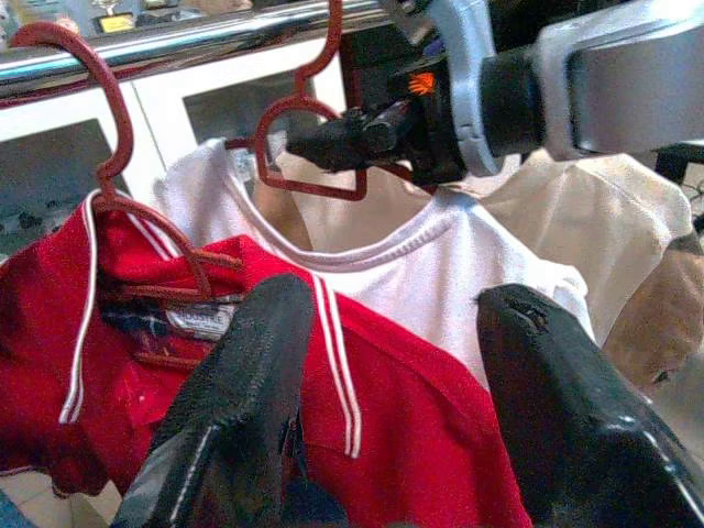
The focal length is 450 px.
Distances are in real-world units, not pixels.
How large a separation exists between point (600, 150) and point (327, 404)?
0.587 ft

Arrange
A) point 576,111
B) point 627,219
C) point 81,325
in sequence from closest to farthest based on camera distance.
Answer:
point 576,111
point 81,325
point 627,219

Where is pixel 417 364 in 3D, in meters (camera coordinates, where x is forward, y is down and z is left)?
(0.237, 0.052, -0.032)

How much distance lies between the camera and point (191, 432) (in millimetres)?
60

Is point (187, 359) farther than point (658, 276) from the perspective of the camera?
No

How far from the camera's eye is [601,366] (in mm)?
67

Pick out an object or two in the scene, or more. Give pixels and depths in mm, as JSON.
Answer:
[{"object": "beige garment", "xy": [628, 253], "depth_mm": 347}]

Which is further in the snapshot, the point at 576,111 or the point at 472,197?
the point at 472,197

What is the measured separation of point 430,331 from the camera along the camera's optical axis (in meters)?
0.261

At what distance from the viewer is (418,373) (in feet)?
0.784

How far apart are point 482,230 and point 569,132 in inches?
2.95

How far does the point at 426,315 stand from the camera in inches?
10.35

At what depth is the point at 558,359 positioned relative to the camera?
68 mm

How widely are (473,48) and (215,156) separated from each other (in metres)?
0.177

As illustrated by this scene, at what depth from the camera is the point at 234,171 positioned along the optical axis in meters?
0.299

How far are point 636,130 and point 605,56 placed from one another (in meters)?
0.030

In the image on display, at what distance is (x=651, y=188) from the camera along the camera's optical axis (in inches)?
13.33

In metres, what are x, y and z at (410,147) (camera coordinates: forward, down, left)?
(0.223, -0.060, -0.027)
